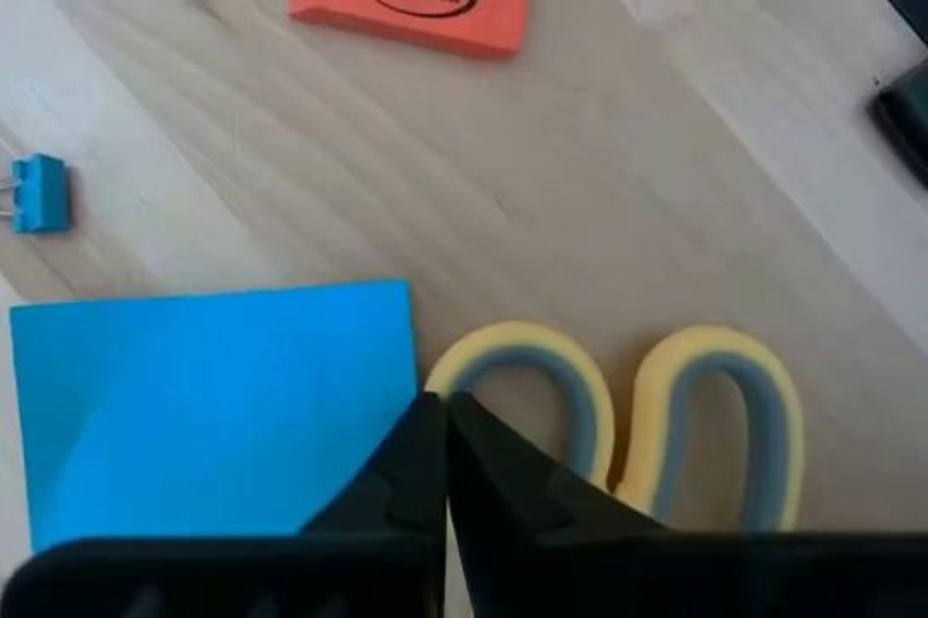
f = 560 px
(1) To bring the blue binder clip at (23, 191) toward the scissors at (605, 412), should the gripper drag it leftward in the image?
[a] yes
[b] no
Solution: [b] no
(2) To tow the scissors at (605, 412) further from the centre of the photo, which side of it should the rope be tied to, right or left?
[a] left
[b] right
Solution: [b] right
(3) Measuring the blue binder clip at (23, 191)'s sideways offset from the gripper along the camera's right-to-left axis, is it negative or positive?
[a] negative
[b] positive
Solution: [b] positive
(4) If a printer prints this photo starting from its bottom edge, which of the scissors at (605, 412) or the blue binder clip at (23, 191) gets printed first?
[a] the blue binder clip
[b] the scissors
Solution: [b] the scissors
